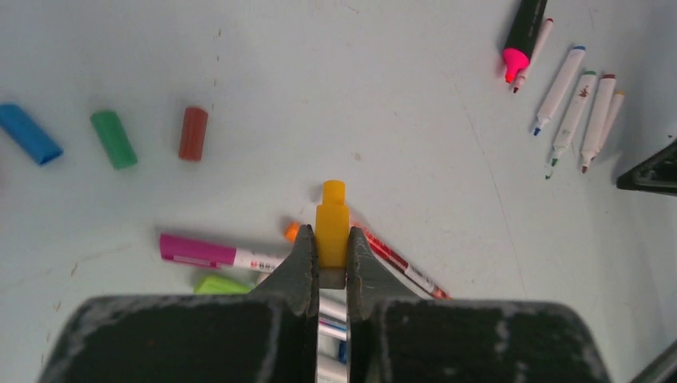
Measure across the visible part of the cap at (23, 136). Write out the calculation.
Real size ≈ 1.2 cm
Edge pixels: (17, 143), (36, 124)
Size in the image = √((36 − 17)² + (143 − 124)²) = 27 px
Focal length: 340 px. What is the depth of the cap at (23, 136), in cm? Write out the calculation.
Distance = focal length × real size ÷ size in the image = 340 × 1.2 ÷ 27 = 15.1 cm
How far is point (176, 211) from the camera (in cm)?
19.9
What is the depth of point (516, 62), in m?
0.29
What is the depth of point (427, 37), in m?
0.27
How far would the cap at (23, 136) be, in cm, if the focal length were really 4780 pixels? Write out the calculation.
Distance = focal length × real size ÷ size in the image = 4780 × 1.2 ÷ 27 = 212.4 cm
